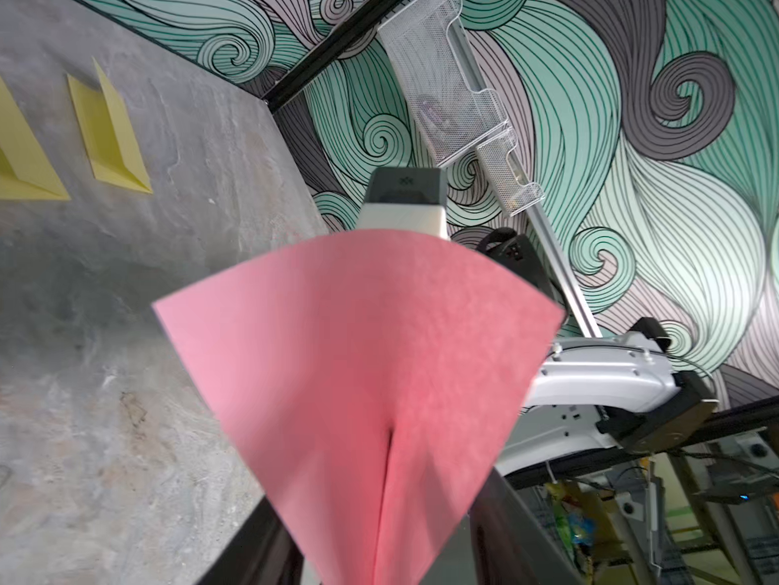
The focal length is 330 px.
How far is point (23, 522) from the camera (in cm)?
20.8
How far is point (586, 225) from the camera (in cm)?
68.8
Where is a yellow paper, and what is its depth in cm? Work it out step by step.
Location: (112, 145)
Edge pixels: (84, 139), (130, 124)
Apparent span = √((130 − 84)² + (139 − 124)²) = 48 px
Actual span ≈ 5.3 cm
Distance from the camera = focal length × actual span ÷ apparent span = 330 × 5.3 ÷ 48 = 36.4 cm
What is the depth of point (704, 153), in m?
0.610
